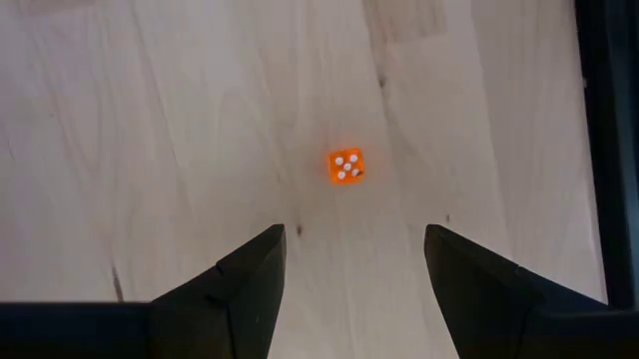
What's the distance from my viewpoint to the small orange die?

It's roughly 145 millimeters from the lens.

the small orange die how wide

About 15 millimeters.

